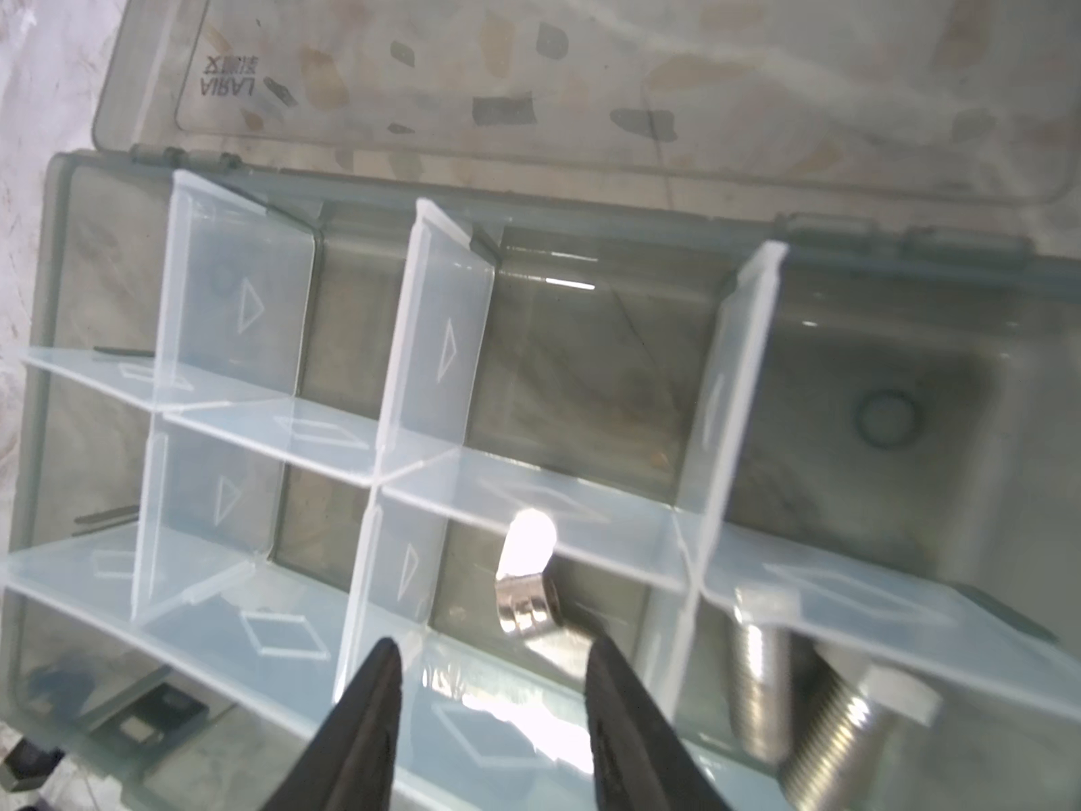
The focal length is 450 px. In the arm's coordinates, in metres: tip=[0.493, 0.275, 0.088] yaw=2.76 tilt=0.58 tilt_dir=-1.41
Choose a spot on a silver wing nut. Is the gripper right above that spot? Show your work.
Silver wing nut: pixel (526, 588)
Where the gripper would land: (547, 580)
Error right in the image ~ -0.006 m
Error up in the image ~ -0.002 m
Image right, in the arm's axes = (cos(yaw), sin(yaw)) = (cos(2.76), sin(2.76)) = (-0.928, 0.372)
Image up, in the arm's axes = (-sin(yaw), cos(yaw)) = (-0.372, -0.928)
Move = error right * image right + error up * image up = -0.006 * (-0.928, 0.372) + (-0.002) * (-0.372, -0.928) = (0.006, 0.000) m
New position = tip + move = (0.493, 0.275) + (0.006, 0.000) = (0.499, 0.275) m
Distance to move = sqrt(0.006**2 + 0.000**2) = 0.006 m
Lined up (within 0.02 m)? 0.006 < 0.02, so yes
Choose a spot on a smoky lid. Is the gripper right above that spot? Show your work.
Smoky lid: pixel (486, 83)
Where the gripper would land: (547, 580)
Error right in the image ~ -0.022 m
Error up in the image ~ 0.154 m
Image right, in the arm's axes = (cos(yaw), sin(yaw)) = (cos(2.76), sin(2.76)) = (-0.928, 0.372)
Image up, in the arm's axes = (-sin(yaw), cos(yaw)) = (-0.372, -0.928)
Move = error right * image right + error up * image up = -0.022 * (-0.928, 0.372) + 0.154 * (-0.372, -0.928) = (-0.037, -0.151) m
New position = tip + move = (0.493, 0.275) + (-0.037, -0.151) = (0.456, 0.124) m
Distance to move = sqrt((-0.037)**2 + (-0.151)**2) = 0.155 m
Lined up (within 0.02 m)? 0.155 >= 0.02, so no
